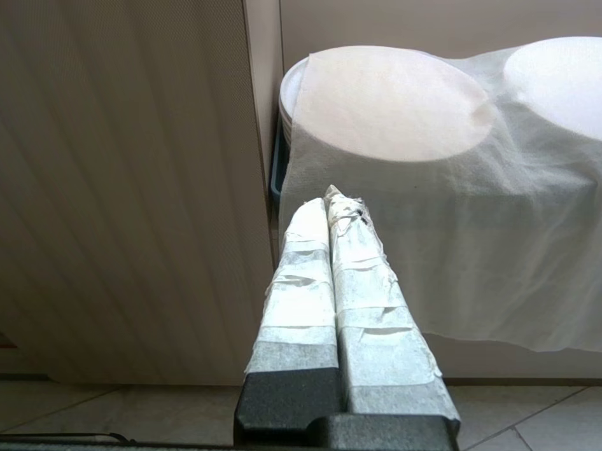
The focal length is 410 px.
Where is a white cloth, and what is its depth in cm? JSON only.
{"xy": [489, 242], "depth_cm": 41.6}
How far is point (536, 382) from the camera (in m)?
0.69
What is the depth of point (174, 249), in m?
0.44
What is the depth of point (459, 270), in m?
0.44
